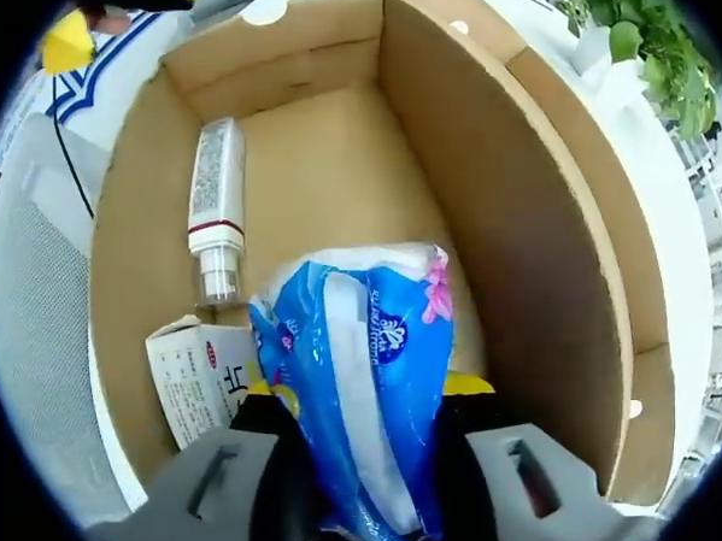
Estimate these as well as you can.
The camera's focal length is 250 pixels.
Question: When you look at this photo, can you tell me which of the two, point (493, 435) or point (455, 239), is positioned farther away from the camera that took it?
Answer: point (455, 239)

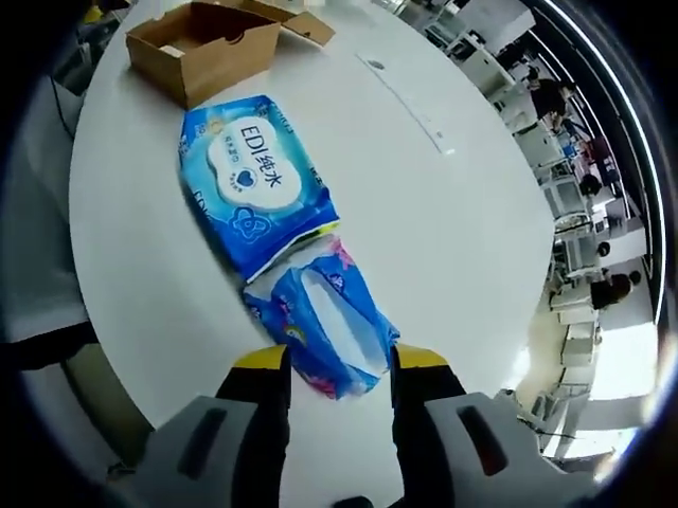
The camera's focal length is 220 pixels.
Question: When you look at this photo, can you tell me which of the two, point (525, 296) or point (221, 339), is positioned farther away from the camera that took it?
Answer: point (525, 296)

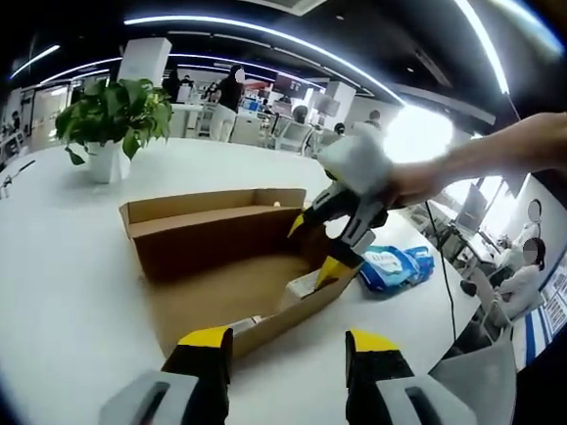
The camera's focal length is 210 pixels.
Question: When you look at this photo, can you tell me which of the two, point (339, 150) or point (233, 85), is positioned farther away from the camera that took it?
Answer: point (233, 85)

